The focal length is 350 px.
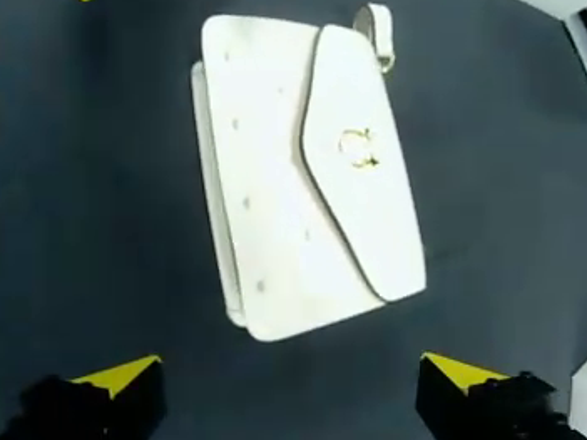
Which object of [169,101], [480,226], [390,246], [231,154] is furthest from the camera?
[480,226]

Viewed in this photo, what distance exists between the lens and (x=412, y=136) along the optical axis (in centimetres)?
30.0

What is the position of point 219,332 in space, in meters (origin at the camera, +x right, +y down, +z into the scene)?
(-0.050, 0.076, 0.230)

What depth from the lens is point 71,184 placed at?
21.0 centimetres

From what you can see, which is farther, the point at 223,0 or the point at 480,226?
the point at 480,226

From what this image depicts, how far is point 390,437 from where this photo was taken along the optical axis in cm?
25.7

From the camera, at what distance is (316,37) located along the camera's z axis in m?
0.222

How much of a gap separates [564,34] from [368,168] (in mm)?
647

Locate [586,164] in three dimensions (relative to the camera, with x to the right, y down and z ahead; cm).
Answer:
(46.1, -9.1, 41.4)

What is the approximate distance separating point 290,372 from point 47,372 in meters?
0.178

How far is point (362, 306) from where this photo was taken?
20.5 centimetres

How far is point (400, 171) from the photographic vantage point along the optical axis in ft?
0.745

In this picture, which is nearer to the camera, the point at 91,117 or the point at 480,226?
the point at 91,117

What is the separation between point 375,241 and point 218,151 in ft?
0.348

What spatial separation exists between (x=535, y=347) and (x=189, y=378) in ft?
1.227

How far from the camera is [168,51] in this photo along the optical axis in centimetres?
24.3

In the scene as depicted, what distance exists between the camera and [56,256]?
0.661ft
